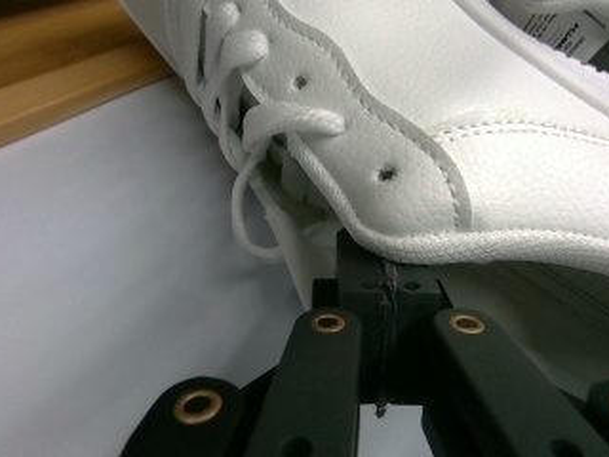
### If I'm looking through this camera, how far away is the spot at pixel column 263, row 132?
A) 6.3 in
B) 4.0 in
B)

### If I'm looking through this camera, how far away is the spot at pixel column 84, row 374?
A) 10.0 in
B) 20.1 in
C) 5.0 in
C)

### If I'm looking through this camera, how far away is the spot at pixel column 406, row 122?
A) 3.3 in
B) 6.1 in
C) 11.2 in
A)

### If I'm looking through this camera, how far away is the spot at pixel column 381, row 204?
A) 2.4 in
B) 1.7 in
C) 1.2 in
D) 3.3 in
D)

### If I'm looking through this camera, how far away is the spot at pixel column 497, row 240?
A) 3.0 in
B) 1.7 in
A)

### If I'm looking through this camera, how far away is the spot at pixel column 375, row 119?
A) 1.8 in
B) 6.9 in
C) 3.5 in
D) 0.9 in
C)

